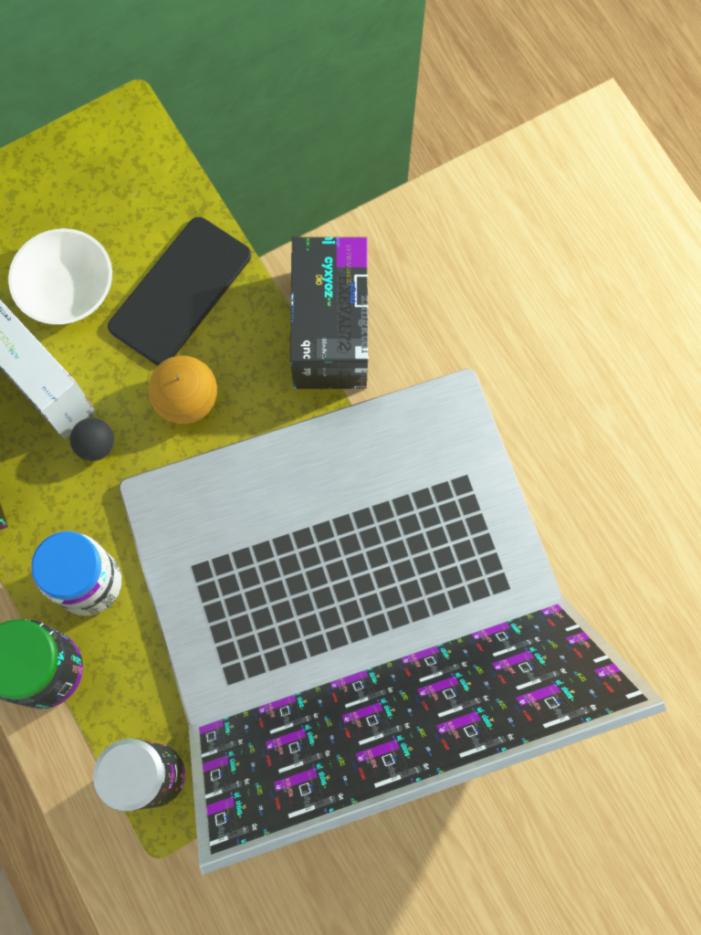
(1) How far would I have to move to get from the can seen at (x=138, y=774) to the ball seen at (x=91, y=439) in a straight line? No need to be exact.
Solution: 12 inches
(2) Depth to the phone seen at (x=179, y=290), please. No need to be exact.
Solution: 44 inches
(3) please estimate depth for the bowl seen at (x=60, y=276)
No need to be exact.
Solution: 45 inches
